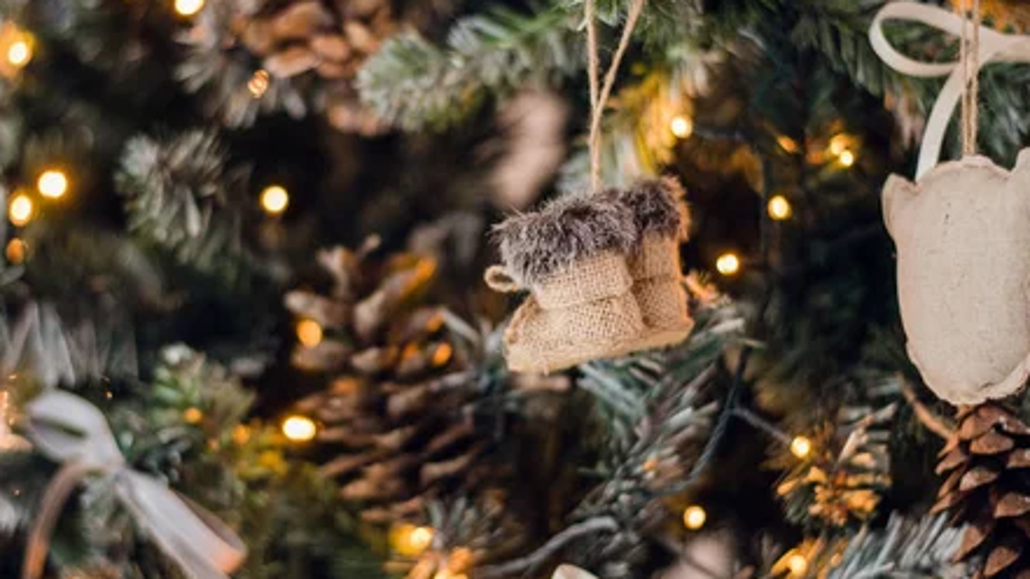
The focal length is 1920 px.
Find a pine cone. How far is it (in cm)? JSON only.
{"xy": [388, 384], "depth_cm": 74.7}
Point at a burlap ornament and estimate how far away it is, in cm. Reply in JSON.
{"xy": [972, 271], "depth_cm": 61.1}
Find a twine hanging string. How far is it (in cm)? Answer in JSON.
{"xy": [968, 19], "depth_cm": 65.9}
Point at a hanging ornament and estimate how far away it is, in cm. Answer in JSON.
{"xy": [594, 255], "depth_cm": 62.9}
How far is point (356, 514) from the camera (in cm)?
77.3
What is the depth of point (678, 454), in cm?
73.3
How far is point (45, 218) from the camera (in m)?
0.848
